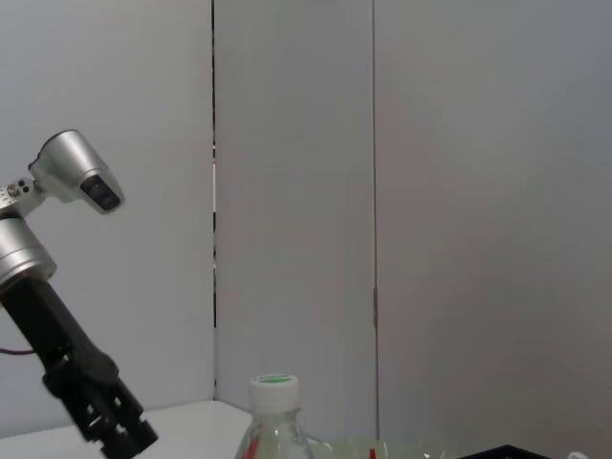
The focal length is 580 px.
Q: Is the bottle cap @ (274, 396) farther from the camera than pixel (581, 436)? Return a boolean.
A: false
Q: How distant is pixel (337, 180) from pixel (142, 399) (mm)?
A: 495 millimeters
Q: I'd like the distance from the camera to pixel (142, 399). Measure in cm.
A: 94.9 centimeters
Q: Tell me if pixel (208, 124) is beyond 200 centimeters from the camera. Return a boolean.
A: false
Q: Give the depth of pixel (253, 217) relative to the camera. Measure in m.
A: 0.930 meters
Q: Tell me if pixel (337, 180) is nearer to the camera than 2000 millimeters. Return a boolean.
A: true
